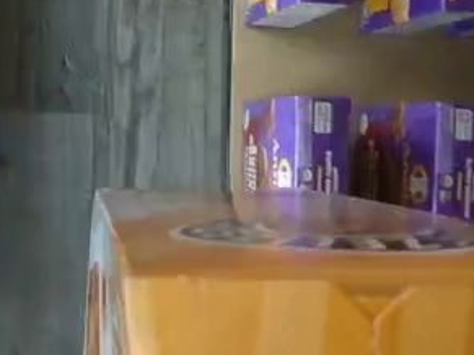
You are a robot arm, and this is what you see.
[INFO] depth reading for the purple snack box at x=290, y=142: 810 mm.
